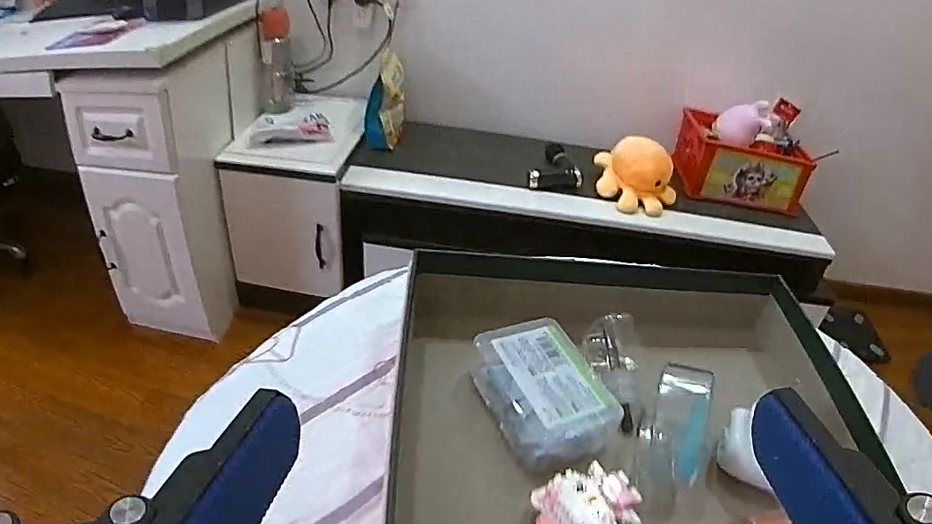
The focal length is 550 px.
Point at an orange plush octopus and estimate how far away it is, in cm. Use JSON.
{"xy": [640, 166], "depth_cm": 116.8}
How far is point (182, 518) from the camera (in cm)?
6.1
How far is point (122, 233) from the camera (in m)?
0.978
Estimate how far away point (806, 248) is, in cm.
118.4
